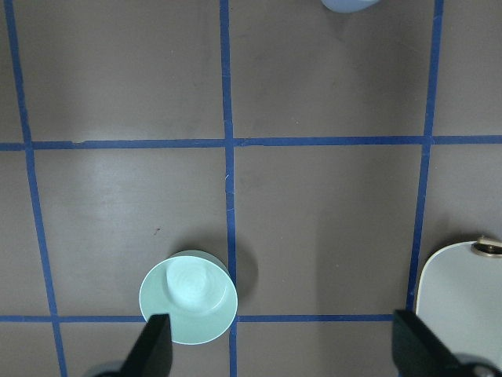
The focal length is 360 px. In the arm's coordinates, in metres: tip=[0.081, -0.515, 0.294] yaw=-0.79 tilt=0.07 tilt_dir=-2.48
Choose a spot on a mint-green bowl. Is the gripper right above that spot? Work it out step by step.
Mint-green bowl: at (188, 298)
Spot straight below the gripper: (265, 193)
Gap right in the picture ≈ -0.108 m
Gap up in the picture ≈ -0.145 m
Picture right, in the arm's axes = (cos(yaw), sin(yaw)) = (cos(-0.79), sin(-0.79)) = (0.704, -0.710)
Picture up, in the arm's axes = (-sin(yaw), cos(yaw)) = (0.710, 0.704)
Move = gap right × picture right + gap up × picture up = -0.108 × (0.704, -0.710) + (-0.145) × (0.710, 0.704) = (-0.179, -0.025) m
Target = tip + move = (0.081, -0.515) + (-0.179, -0.025) = (-0.098, -0.540) m
Distance to move = √((-0.179)² + (-0.025)²) = 0.181 m
Lined up (within 0.02 m)? 0.181 ≥ 0.02, so no
